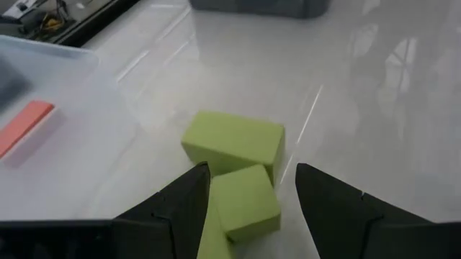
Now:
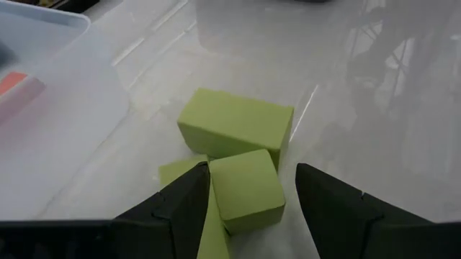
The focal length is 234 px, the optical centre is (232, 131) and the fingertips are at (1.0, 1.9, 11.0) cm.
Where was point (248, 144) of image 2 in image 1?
[246, 160]
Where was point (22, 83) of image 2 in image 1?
[50, 114]
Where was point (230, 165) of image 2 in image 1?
[230, 181]
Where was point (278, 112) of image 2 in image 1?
[270, 131]
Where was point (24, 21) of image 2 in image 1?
[41, 56]
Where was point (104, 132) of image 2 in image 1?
[115, 152]
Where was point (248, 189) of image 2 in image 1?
[246, 202]
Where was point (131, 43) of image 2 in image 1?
[134, 58]
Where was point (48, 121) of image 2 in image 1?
[67, 145]
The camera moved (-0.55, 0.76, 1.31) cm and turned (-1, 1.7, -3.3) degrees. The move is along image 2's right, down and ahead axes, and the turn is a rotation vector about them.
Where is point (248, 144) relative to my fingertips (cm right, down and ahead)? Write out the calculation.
Same point in image 1: (246, 160)
Lens distortion: small
With the camera's turn undone = (246, 160) rotated by (1, -1.7, 3.3) degrees = (237, 156)
Disparity in y = 156 - 144 = 12 px
Pixels from centre = 156 - 131 = 25 px
Depth = (focal length * move down - pixels from centre * move ahead) / disparity = (234 * 0.76 - 25 * 1.31) / 12 = (177.84 - 32.75) / 12 = 145.09 / 12 = 12.1 cm
Right of the camera = (x - centre x) * depth / focal length = (248 - 232) * 12.1 / 234 = 0.8 cm
Down from the camera = (y - centre y) * depth / focal length = (144 - 131) * 12.1 / 234 = 0.7 cm
From the fingertips = (right, down, depth) - fingertips = (0.8, 0.7, 12.1) - (1.0, 1.9, 11.0) = (-0.2, -1.2, 1.1) cm
Would closing now pinch that exact spot? no
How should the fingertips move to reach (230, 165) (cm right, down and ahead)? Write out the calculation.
Same point in image 1: (230, 181)
Lens distortion: small
With the camera's turn undone = (230, 181) rotated by (1, -1.7, 3.3) degrees = (220, 176)
Disparity in y = 176 - 165 = 11 px
Pixels from centre = 176 - 131 = 45 px
Depth = (focal length * move down - pixels from centre * move ahead) / disparity = (234 * 0.76 - 45 * 1.31) / 11 = (177.84 - 58.95) / 11 = 118.89 / 11 = 10.8 cm
Right of the camera = (x - centre x) * depth / focal length = (230 - 232) * 10.8 / 234 = -0.1 cm
Down from the camera = (y - centre y) * depth / focal length = (165 - 131) * 10.8 / 234 = 1.6 cm
From the fingertips = (right, down, depth) - fingertips = (-0.1, 1.6, 10.8) - (1.0, 1.9, 11.0) = (-1.1, -0.3, -0.2) cm
Would closing now pinch that exact spot? yes
